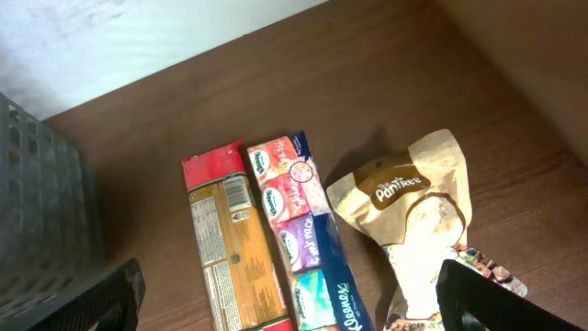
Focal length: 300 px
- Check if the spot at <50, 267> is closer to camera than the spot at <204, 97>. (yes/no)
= yes
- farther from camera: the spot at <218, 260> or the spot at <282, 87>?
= spot at <282, 87>
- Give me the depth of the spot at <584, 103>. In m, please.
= 0.340
